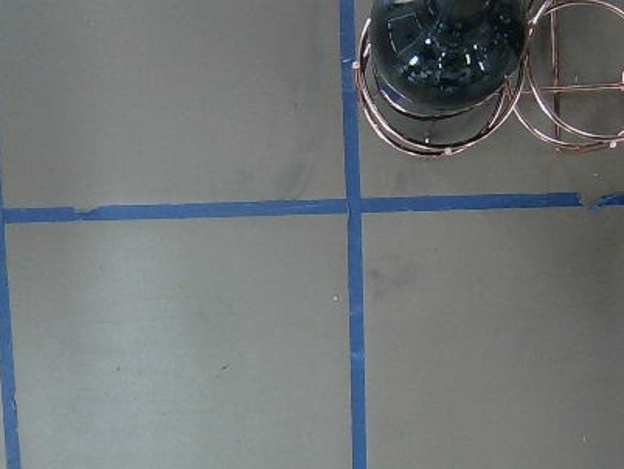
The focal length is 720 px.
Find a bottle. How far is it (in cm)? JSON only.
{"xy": [449, 20], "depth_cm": 28.4}
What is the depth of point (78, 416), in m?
0.504
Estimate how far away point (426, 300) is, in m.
0.494
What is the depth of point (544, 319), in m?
0.494
